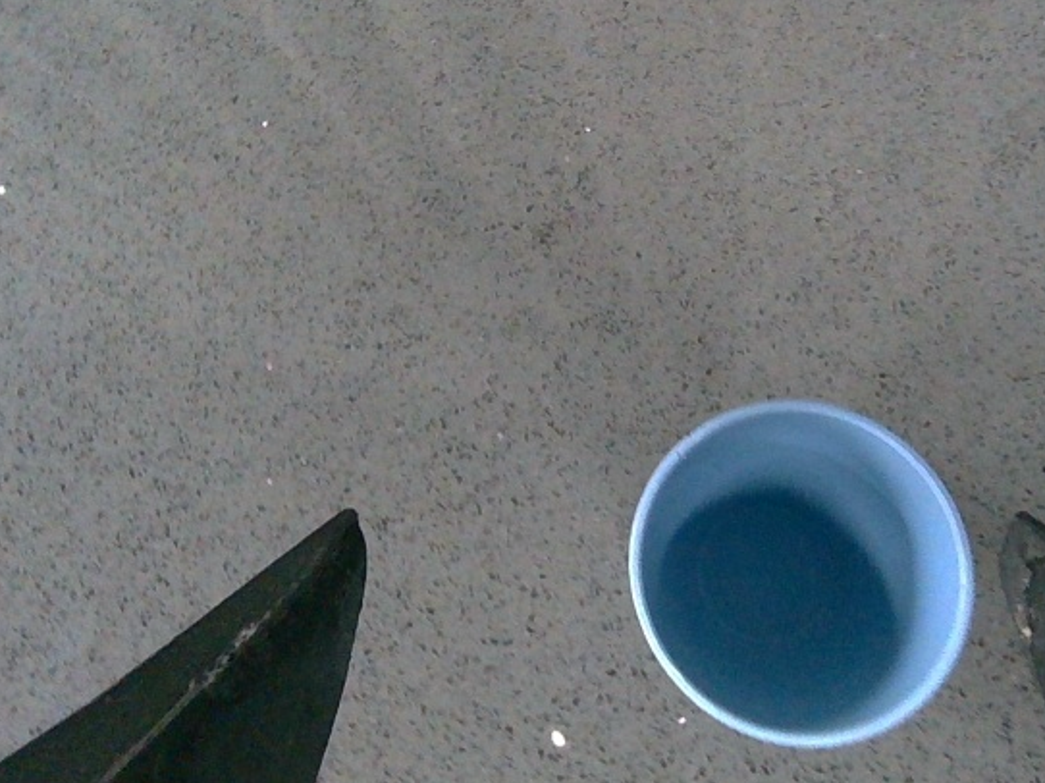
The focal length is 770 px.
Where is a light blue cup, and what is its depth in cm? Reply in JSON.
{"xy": [804, 569], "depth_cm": 27.0}
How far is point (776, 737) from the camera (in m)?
0.164
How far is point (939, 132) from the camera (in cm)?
32.2
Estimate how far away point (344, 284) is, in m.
0.333
